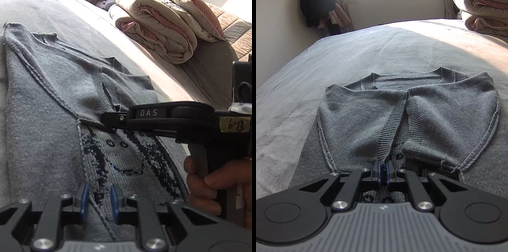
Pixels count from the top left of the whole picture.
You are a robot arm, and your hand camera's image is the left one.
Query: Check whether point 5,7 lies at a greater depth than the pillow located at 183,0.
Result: No.
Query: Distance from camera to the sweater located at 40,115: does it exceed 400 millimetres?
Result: No.
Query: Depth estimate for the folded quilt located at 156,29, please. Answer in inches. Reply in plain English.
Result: The folded quilt located at 156,29 appears at a camera distance of 37.9 inches.
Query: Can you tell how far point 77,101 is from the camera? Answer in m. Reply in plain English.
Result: Point 77,101 lies at roughly 0.236 metres from the camera.
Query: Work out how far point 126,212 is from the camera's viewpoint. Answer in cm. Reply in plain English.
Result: In this image, the depth of point 126,212 is roughly 9.9 centimetres.
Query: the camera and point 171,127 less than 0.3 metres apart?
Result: Yes.
